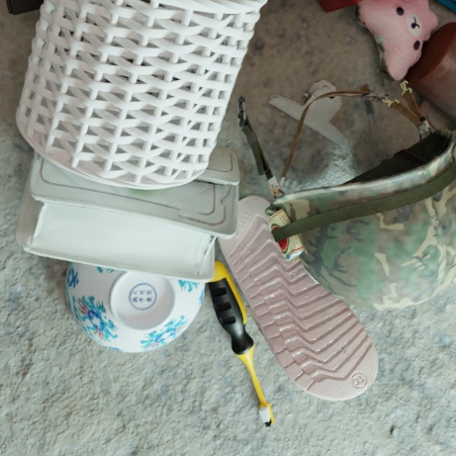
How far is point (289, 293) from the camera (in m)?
0.935
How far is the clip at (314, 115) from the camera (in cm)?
98.5
